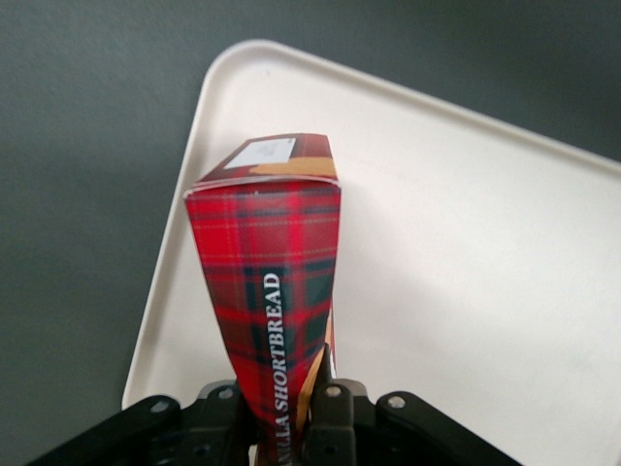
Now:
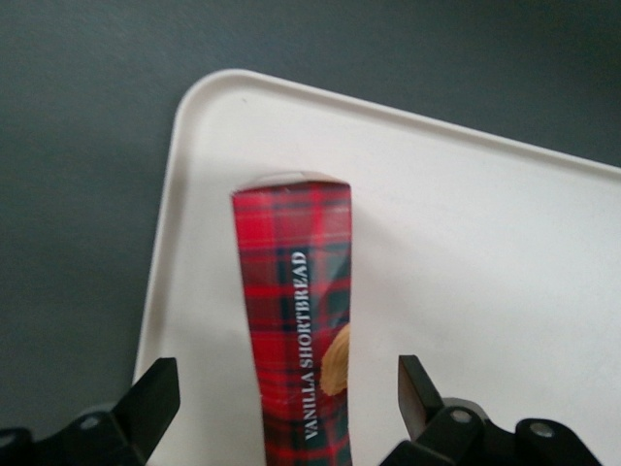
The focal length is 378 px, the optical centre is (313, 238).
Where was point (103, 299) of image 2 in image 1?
[98, 313]
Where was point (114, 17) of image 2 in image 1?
[118, 39]
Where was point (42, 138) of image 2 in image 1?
[43, 153]
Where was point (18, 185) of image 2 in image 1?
[18, 199]
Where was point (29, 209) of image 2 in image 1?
[27, 222]
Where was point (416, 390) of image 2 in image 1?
on the gripper
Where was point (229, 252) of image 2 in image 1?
hidden
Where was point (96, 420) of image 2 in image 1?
on the gripper
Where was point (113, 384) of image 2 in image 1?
[104, 402]
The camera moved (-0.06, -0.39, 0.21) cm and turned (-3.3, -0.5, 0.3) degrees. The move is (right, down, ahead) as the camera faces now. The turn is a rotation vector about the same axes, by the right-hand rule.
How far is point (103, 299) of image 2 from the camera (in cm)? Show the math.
Same point in image 1: (98, 313)
Lens distortion: small
Without the rotation = (98, 313) rotated by (3.3, 0.5, -0.3) degrees = (105, 291)
Disparity in y = 291 − 299 = -8 px, too small to triangulate
Depth ≈ 22.7 cm
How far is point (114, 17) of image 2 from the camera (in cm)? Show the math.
Same point in image 1: (118, 39)
Lens distortion: small
Without the rotation = (118, 39) rotated by (3.3, 0.5, -0.3) degrees = (115, 12)
Disparity in y = 12 − 17 = -5 px, too small to triangulate
Depth ≈ 20.0 cm
